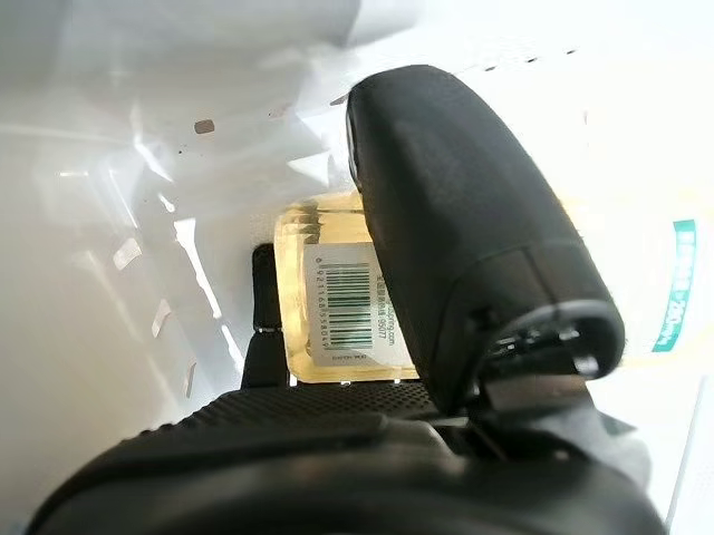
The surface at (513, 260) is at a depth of 4.5cm.
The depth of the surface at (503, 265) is 4.4cm.
